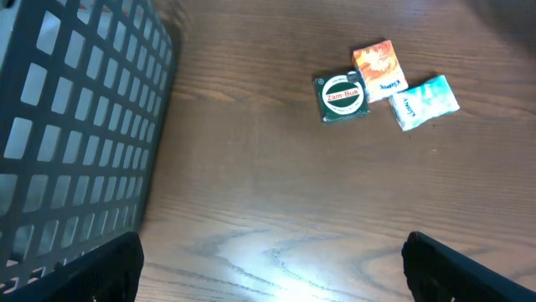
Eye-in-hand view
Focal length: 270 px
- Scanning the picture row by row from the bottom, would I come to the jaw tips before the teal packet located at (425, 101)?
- yes
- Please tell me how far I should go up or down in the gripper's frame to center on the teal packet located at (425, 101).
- 2.5 centimetres down
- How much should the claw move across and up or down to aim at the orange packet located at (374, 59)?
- 14.3 centimetres to the right, then 2.2 centimetres up
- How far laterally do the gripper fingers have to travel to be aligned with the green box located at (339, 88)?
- 9.5 centimetres to the right
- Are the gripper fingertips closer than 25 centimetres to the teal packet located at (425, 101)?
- no
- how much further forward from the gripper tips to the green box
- 30.2 centimetres
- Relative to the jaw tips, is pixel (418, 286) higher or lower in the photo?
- lower
